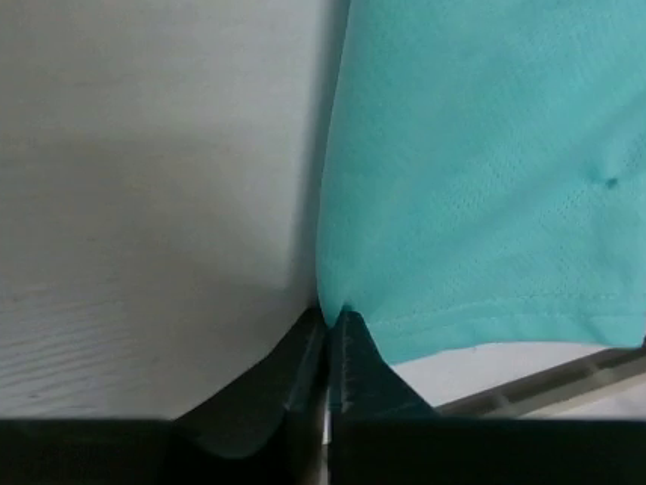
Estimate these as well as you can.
Prompt: From where this photo was taken, how far away is point x=364, y=352?
A. 2.3 inches
B. 8.1 inches
C. 4.3 inches
D. 15.4 inches
Response: C

Prompt: Tell me the distance from the viewpoint to point x=237, y=354.
A. 5.7 inches
B. 27.2 inches
C. 59.2 inches
D. 12.5 inches
Response: A

Prompt: Tell me the distance from the viewpoint to point x=180, y=198.
A. 8.7 inches
B. 4.3 inches
C. 2.1 inches
Response: B

Prompt: Compared with point x=210, y=189, is point x=387, y=410 closer to the camera?
A. Yes
B. No
Response: A

Prompt: Where along the depth axis is point x=628, y=215, counting from the camera?
A. 3.7 inches
B. 2.1 inches
C. 6.7 inches
Response: C

Prompt: How far back from the lens is point x=470, y=316?
A. 13.1 inches
B. 6.8 inches
Response: B

Prompt: Point x=470, y=316 to point x=210, y=189, how far?
A. 3.7 inches
B. 2.2 inches
C. 6.3 inches
Response: A

